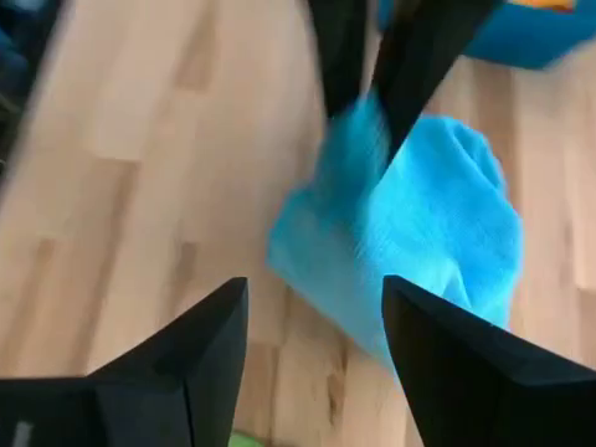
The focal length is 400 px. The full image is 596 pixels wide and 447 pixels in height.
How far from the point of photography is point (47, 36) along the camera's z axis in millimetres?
328

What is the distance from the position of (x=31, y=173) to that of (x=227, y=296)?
0.282 m

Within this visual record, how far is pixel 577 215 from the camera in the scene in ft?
1.119

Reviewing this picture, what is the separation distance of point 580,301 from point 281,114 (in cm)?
27.9

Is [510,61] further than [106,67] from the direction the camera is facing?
Yes

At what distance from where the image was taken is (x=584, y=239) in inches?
13.22

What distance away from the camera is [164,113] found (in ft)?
1.056

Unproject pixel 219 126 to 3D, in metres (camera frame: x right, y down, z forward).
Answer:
(-0.065, -0.080, 0.325)

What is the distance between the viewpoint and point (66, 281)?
0.276 m

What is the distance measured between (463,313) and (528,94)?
1.192 feet

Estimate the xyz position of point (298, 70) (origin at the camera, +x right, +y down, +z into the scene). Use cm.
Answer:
(0.0, -13.3, 34.9)

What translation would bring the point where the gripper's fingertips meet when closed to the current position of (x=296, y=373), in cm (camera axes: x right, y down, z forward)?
(-0.7, 8.6, 17.0)

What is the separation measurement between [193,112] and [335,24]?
24.9 cm

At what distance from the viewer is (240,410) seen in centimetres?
26.8

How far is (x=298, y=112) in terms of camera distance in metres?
0.337

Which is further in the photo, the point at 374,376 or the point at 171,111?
the point at 171,111

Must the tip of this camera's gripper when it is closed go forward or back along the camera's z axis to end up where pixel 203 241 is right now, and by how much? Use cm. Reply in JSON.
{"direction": "forward", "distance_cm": 18.7}

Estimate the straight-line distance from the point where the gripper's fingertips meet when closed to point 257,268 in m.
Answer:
0.191

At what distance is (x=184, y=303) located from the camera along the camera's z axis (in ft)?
0.927

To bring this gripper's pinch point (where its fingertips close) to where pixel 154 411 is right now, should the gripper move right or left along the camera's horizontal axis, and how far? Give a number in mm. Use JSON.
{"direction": "left", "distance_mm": 22}

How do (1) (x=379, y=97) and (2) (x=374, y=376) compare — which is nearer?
(1) (x=379, y=97)

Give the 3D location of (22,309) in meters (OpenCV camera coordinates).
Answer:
(-0.191, 0.060, 0.267)

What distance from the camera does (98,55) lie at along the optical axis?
0.329 meters

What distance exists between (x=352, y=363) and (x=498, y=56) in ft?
0.982

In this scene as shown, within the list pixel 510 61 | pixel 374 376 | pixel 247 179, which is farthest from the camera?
pixel 510 61

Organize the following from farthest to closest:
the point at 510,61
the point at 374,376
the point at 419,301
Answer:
the point at 510,61, the point at 374,376, the point at 419,301

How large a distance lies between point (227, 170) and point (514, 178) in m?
0.239
